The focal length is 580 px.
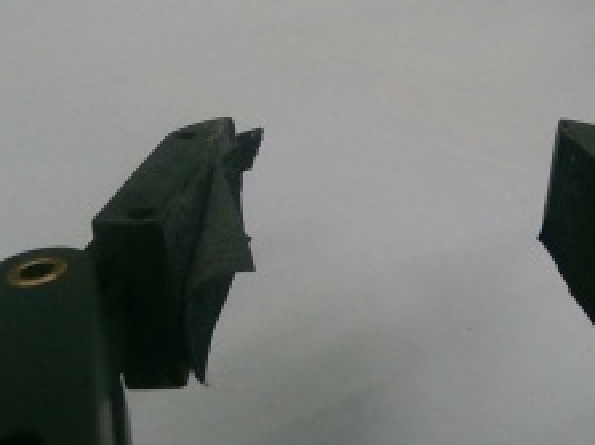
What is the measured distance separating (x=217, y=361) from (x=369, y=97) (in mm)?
107

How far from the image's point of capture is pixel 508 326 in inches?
5.69

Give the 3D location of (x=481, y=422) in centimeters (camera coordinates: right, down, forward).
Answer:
(4.2, 4.6, 13.0)

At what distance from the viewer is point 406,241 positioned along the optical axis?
0.532ft

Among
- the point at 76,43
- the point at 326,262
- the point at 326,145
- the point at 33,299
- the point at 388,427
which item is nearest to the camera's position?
the point at 33,299

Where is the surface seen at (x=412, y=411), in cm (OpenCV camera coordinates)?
(2.6, 4.3, 13.2)

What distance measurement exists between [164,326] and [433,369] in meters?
0.078

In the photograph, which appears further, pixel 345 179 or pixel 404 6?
pixel 404 6

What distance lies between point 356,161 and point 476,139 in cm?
4.2

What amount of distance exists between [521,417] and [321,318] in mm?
53

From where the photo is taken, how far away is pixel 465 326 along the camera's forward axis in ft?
0.475

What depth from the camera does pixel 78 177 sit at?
177 mm

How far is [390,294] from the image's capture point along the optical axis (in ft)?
0.496

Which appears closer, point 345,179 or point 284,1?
point 345,179

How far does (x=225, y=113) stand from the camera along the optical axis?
0.643 ft

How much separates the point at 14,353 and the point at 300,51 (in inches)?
6.85

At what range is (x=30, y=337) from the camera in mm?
68

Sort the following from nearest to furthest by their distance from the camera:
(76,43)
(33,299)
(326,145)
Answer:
(33,299)
(326,145)
(76,43)

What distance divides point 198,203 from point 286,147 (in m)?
0.097

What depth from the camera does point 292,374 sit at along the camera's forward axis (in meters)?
0.138

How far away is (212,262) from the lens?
95 mm

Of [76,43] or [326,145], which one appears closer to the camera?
[326,145]

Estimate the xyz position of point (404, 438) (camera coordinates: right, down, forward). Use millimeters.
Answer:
(24, 48, 128)
